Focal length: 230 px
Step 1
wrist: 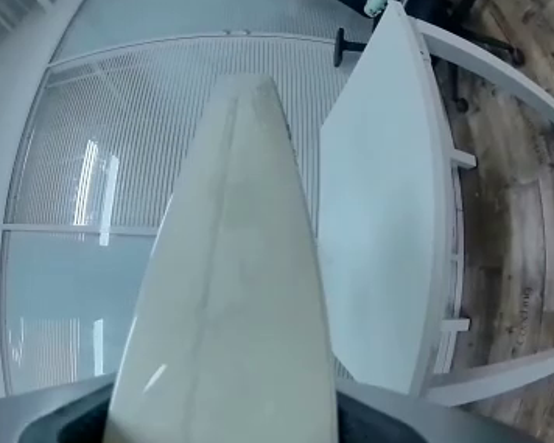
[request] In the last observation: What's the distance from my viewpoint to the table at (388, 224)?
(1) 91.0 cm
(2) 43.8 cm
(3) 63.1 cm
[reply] 2
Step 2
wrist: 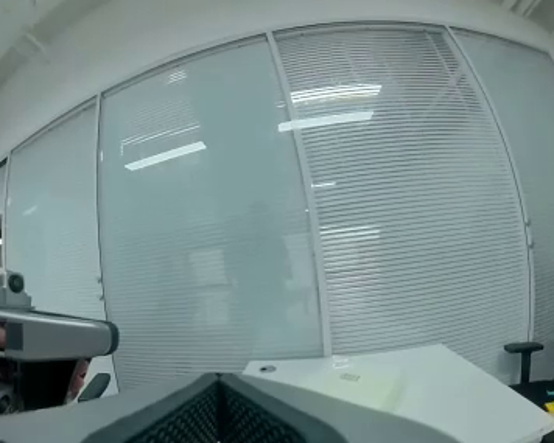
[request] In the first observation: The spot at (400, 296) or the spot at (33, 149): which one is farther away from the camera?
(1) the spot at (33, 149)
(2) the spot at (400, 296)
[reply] 1
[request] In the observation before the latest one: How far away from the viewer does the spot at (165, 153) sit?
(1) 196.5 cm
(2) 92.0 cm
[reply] 2
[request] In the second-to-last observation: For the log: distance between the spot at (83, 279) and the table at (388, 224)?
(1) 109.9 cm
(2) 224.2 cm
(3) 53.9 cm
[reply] 1
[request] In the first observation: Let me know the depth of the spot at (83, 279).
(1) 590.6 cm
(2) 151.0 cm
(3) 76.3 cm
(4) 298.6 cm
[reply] 3
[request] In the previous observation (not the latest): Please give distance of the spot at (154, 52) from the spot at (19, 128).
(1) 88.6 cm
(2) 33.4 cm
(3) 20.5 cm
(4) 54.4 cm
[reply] 1
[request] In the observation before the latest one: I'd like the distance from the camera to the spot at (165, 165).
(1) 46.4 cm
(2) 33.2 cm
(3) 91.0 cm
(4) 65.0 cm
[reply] 3
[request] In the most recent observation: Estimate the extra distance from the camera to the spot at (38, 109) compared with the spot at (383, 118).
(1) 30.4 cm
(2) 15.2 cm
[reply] 2
